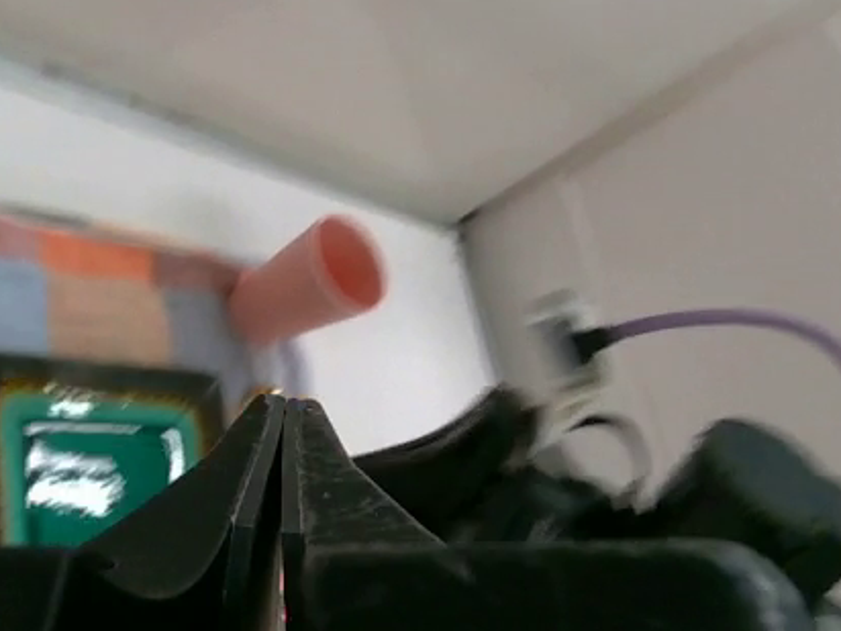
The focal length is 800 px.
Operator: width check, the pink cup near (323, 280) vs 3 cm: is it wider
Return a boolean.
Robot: True
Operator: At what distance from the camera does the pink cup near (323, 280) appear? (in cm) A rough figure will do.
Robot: 63 cm.
